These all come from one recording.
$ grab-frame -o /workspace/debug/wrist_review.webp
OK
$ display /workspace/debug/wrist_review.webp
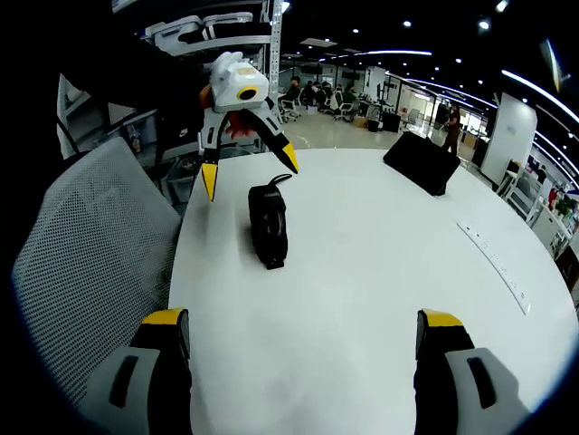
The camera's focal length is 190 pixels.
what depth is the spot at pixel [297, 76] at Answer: about 428.3 cm
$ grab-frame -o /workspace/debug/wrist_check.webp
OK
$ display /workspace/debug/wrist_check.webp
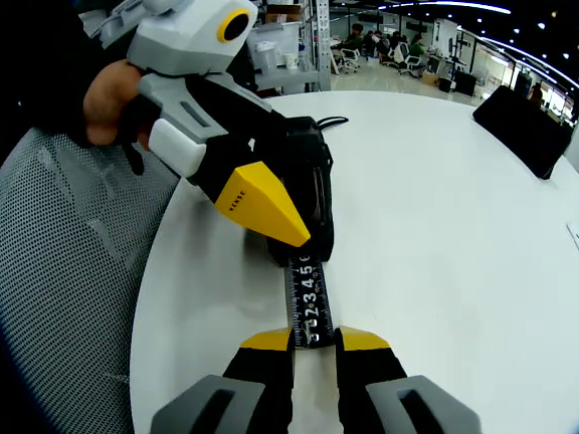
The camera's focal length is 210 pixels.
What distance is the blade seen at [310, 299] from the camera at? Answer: about 11.9 cm
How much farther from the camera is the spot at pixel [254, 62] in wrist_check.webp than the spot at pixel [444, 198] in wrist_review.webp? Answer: 40.3 cm
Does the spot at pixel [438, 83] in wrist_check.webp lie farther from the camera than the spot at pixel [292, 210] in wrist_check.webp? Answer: yes
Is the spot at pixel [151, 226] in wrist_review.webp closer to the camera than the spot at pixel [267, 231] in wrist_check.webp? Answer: no
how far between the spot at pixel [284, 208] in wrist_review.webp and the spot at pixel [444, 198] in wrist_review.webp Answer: about 47.7 cm
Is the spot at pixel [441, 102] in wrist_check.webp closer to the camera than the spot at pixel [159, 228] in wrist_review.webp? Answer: no
